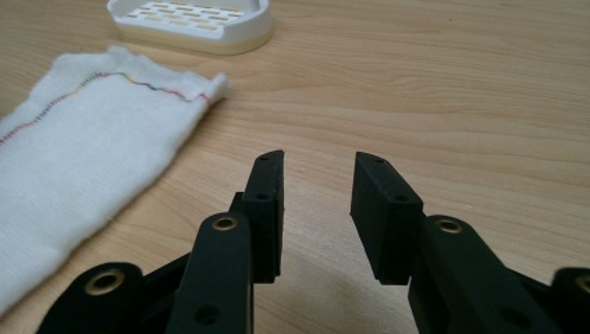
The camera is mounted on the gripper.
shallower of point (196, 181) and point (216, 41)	point (196, 181)
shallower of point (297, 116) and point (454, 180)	point (454, 180)
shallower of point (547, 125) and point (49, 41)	point (547, 125)
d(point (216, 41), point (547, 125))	23.0 cm
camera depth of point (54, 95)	21.9 cm
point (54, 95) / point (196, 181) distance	14.6 cm
